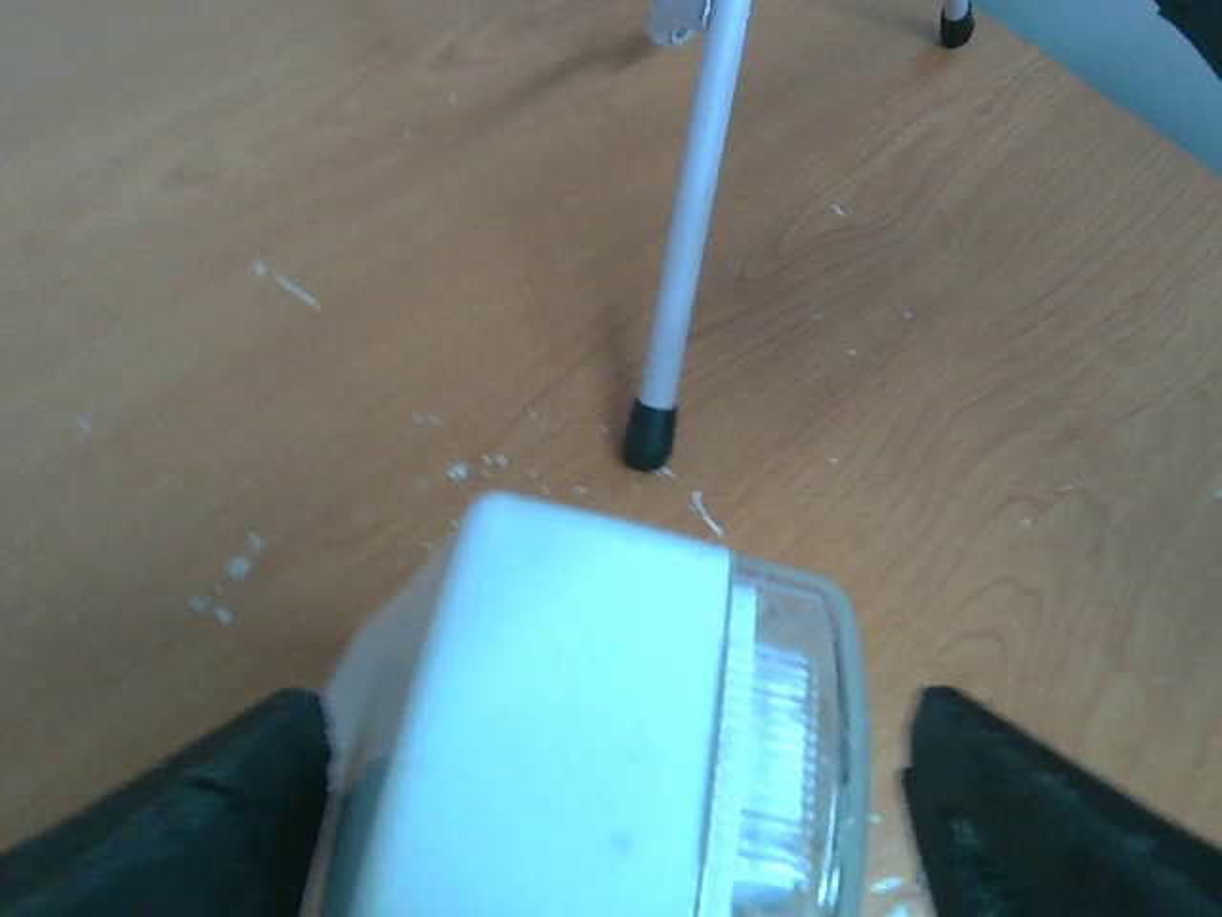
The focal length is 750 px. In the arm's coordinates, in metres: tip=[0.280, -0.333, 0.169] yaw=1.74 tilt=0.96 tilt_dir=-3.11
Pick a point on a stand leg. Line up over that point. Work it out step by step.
Stand leg: at (652, 428)
Where the gripper would land: (514, 821)
Gap right in the image ≈ 0.040 m
Gap up in the image ≈ 0.131 m
Image right, in the arm's axes = (cos(yaw), sin(yaw)) = (cos(1.74), sin(1.74)) = (-0.168, 0.986)
Image up, in the arm's axes = (-sin(yaw), cos(yaw)) = (-0.986, -0.168)
Move = gap right × image right + gap up × image up = 0.040 × (-0.168, 0.986) + 0.131 × (-0.986, -0.168) = (-0.136, 0.017) m
New position = tip + move = (0.280, -0.333) + (-0.136, 0.017) = (0.144, -0.316) m
Length of the move = √((-0.136)² + 0.017²) = 0.137 m
Lined up already (within 0.02 m)? 0.137 ≥ 0.02, so no
